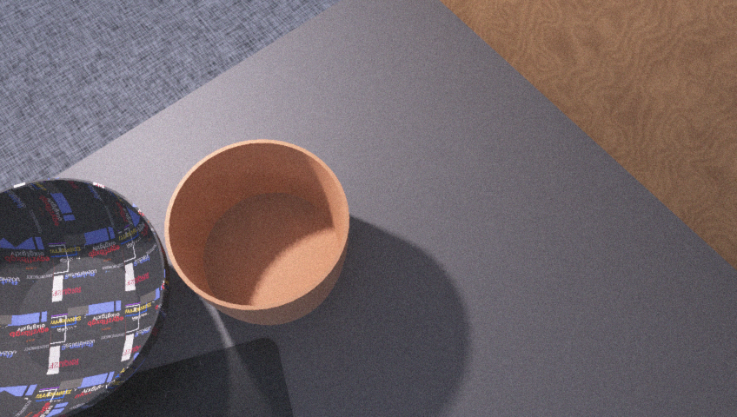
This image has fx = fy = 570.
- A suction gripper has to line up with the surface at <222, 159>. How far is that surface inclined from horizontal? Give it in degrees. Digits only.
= 89
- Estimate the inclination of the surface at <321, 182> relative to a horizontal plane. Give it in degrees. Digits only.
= 87
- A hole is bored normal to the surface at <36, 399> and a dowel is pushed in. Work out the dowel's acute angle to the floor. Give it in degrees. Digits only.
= 44
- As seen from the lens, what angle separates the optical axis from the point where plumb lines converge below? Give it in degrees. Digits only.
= 23
